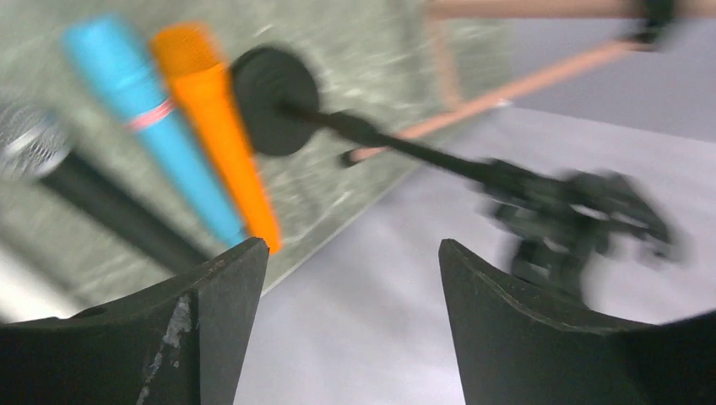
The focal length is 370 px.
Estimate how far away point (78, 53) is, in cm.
23.2
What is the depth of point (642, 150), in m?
0.53
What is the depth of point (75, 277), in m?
0.31
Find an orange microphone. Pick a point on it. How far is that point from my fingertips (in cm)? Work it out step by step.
Where the fingertips would meet: at (350, 246), depth ≈ 14.9 cm
Orange microphone: at (192, 67), depth ≈ 27.0 cm
Forward = object depth − fingertip depth = 27.0 − 14.9 = 12.1 cm
Right of the fingertips ≈ -12.1 cm
Down from the fingertips ≈ -11.8 cm
Distance = √(forward² + right² + down²) = √(12.1² + (-12.1)² + (-11.8)²) = 20.8 cm
